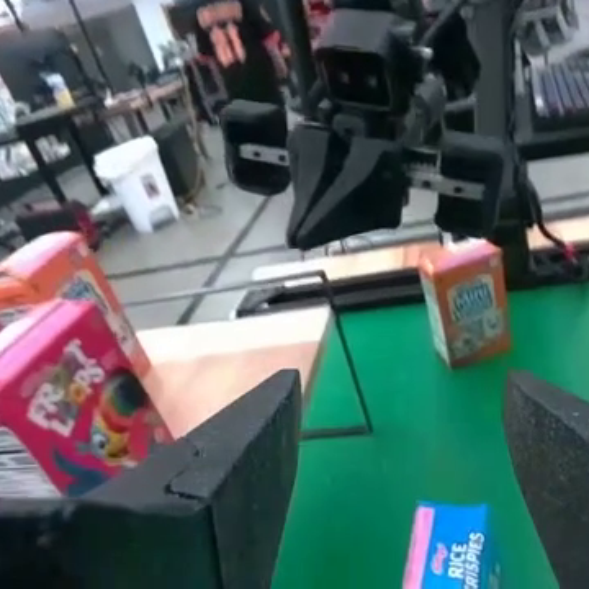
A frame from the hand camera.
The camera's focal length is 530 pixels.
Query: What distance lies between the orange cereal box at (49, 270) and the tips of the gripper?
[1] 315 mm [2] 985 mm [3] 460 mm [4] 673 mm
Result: 1
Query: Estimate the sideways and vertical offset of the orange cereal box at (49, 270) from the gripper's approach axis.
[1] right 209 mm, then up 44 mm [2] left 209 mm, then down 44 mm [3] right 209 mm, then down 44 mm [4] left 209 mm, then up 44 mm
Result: 2
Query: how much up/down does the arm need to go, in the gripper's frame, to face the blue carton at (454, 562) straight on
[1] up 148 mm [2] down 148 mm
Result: 2
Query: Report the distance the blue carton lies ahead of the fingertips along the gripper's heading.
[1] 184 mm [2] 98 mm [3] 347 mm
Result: 2
